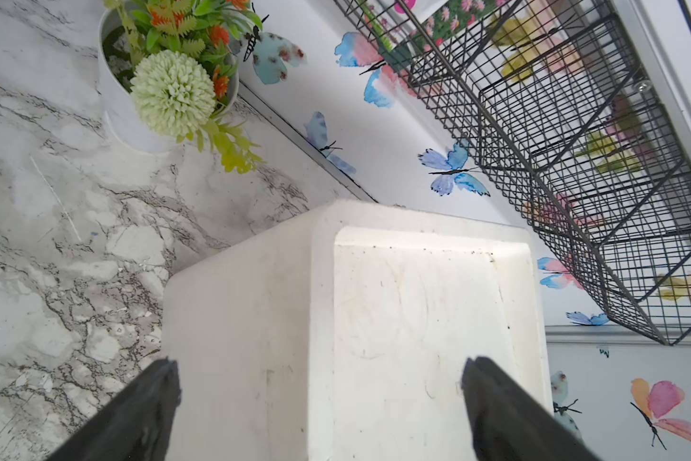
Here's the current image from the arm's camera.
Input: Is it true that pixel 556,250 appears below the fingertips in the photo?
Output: no
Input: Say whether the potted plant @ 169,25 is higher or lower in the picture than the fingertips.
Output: higher
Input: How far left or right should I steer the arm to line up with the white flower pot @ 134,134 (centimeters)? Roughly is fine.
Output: 19 left
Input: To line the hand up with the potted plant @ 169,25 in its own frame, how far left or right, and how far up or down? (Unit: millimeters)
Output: 121 left / 83 up
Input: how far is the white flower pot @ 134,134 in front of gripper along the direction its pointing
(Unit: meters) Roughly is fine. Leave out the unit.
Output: 0.27
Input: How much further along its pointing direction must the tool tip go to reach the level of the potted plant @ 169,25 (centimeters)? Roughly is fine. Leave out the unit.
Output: 23
